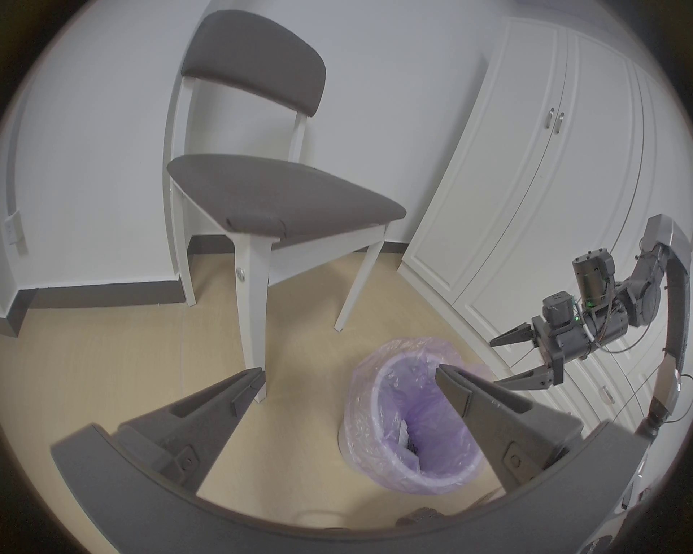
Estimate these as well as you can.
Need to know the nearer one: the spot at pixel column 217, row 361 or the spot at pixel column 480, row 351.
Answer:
spot at pixel column 217, row 361
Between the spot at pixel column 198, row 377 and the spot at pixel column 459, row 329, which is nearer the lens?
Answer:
spot at pixel column 198, row 377
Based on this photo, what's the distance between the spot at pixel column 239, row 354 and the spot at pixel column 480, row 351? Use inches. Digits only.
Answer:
37.8
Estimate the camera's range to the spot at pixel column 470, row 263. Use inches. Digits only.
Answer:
29.5
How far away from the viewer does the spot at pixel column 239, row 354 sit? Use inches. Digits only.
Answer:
17.2
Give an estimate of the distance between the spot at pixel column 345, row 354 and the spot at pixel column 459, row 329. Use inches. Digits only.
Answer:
24.0
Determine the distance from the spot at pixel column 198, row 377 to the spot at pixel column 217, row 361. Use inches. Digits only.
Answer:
2.6
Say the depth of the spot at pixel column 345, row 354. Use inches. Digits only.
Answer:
21.9
